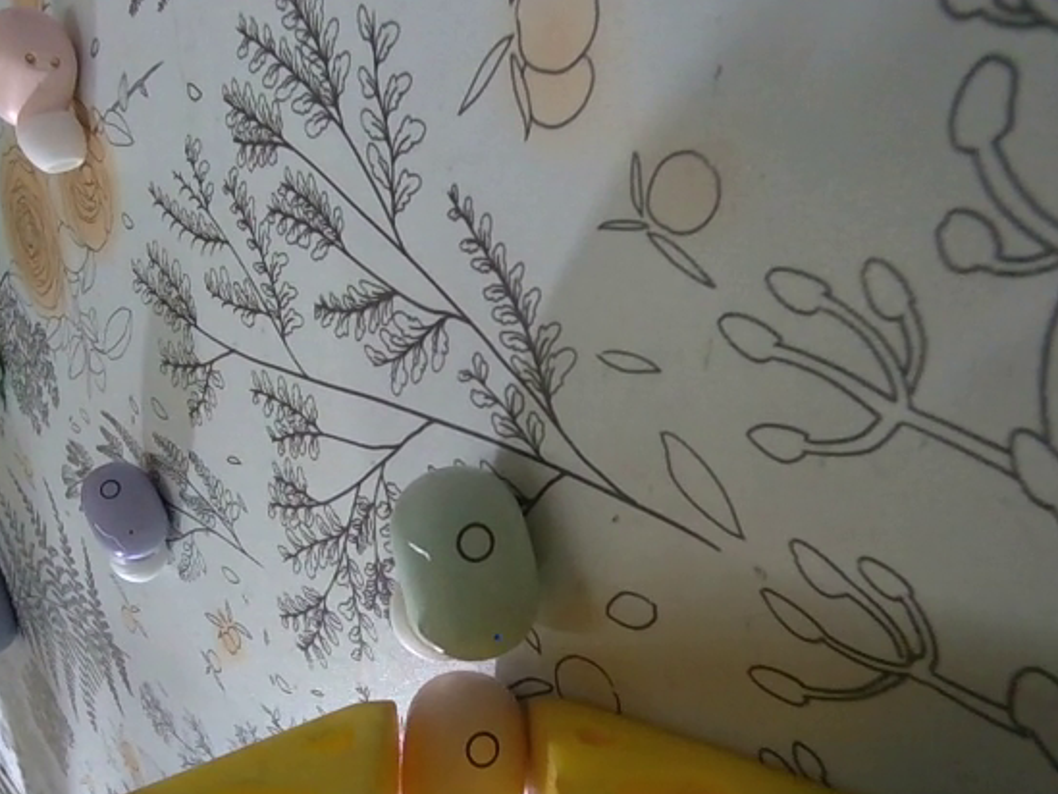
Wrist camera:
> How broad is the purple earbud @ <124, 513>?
15 mm
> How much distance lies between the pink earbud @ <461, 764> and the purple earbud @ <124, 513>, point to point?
100 mm
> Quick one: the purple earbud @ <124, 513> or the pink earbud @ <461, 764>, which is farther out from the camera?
the purple earbud
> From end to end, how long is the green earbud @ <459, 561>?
21 mm
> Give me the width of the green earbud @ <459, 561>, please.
15 mm
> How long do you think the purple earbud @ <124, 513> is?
27 mm
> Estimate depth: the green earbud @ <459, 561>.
78 mm
